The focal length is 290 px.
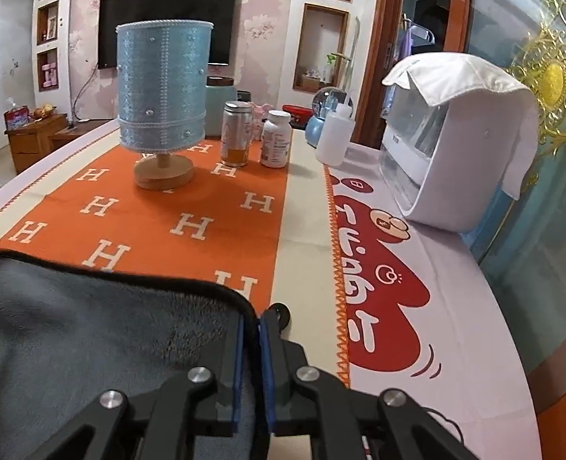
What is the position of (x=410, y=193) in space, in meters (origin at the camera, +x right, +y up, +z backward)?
(0.214, 0.061, -0.439)

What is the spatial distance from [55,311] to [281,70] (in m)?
1.99

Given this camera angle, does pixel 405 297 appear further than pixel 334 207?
No

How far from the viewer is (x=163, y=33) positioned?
257mm

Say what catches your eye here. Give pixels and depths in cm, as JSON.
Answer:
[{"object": "white appliance", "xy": [449, 143], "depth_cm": 34.6}, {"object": "can", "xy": [236, 134], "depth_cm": 46.8}]

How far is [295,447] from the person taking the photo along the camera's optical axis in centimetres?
15.6

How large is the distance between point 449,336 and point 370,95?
51.89 inches

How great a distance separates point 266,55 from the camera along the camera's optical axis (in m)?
1.71

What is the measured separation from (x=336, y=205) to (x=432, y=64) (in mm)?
286

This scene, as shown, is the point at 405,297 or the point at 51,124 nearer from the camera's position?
the point at 405,297

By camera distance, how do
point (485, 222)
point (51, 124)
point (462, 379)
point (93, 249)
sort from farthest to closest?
1. point (51, 124)
2. point (485, 222)
3. point (93, 249)
4. point (462, 379)

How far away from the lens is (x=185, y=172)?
415 millimetres

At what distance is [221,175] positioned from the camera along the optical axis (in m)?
0.47

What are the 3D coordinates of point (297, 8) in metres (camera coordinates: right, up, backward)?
(0.146, 1.451, -1.441)

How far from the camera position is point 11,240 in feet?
0.81

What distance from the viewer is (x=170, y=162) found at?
1.388 ft

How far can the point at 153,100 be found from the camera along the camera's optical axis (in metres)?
0.30

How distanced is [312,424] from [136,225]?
32.7 cm
